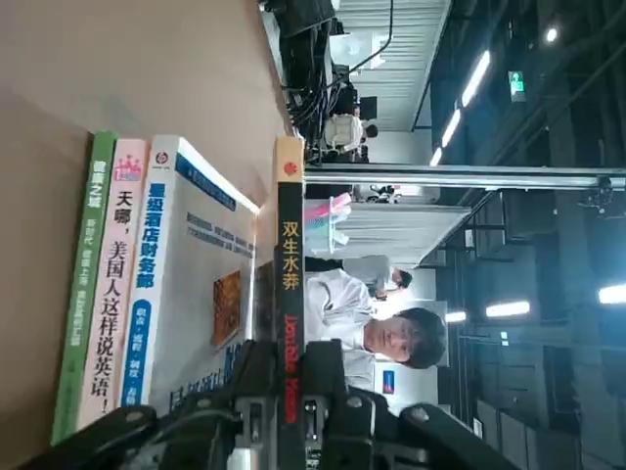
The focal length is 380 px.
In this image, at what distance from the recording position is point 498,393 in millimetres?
5798

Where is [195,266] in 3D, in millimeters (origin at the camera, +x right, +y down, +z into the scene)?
(-65, 15, 205)

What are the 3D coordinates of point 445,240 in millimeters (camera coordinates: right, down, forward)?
(2183, 23, 6375)

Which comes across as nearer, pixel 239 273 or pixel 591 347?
pixel 239 273

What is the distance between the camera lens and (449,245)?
6754 mm

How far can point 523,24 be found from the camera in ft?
15.136

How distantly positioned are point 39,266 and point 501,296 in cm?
633.0

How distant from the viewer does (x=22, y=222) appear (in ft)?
0.486

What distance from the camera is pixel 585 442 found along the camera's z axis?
363.5 centimetres

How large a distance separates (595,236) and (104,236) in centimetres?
445.6

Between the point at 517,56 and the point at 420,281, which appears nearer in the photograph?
the point at 517,56

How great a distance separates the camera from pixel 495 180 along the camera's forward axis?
87.9 centimetres

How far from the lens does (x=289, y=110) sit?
0.720 meters

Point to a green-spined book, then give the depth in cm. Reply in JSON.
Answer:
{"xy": [83, 284], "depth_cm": 17.2}

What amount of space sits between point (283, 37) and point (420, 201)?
238.19 inches

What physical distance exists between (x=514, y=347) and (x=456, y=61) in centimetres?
455.5

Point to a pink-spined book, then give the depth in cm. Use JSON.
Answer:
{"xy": [115, 284], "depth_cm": 17.2}

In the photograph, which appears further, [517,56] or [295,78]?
[517,56]

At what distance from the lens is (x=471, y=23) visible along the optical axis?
5.707m
